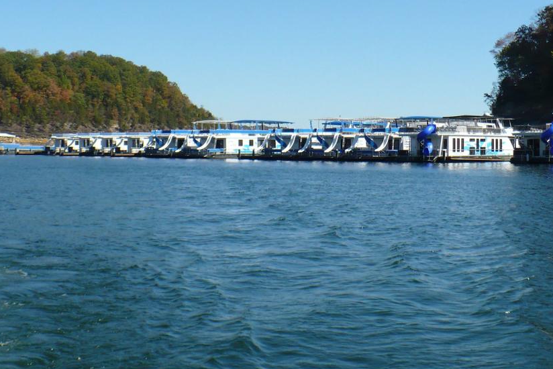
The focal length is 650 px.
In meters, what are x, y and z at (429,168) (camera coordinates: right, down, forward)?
(15.62, -1.62, 66.18)

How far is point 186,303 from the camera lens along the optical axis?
14.4 meters

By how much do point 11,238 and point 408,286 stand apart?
1385 cm

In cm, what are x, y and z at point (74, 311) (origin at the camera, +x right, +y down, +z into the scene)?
(-423, 265, 1367)

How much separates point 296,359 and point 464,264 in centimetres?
932

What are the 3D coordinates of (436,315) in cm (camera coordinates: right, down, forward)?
(333, 273, 1364)

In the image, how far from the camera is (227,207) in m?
33.3

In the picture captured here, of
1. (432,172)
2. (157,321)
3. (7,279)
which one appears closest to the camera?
(157,321)

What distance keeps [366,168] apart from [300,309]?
56311mm

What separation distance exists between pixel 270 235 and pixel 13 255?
29.7 feet

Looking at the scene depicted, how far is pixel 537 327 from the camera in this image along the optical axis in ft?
42.5

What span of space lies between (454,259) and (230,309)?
8.48m

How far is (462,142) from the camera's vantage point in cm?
7665

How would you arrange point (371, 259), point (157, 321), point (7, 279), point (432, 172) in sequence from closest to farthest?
1. point (157, 321)
2. point (7, 279)
3. point (371, 259)
4. point (432, 172)

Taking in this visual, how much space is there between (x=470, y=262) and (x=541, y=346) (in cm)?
727

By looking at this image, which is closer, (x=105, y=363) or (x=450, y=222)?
(x=105, y=363)

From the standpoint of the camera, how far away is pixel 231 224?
27.2 meters

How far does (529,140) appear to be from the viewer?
254ft

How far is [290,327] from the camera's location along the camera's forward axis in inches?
500

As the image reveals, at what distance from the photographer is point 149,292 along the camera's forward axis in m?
15.3

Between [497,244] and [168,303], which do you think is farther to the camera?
[497,244]

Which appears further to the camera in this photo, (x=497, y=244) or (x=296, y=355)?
(x=497, y=244)

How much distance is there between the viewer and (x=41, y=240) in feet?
72.2
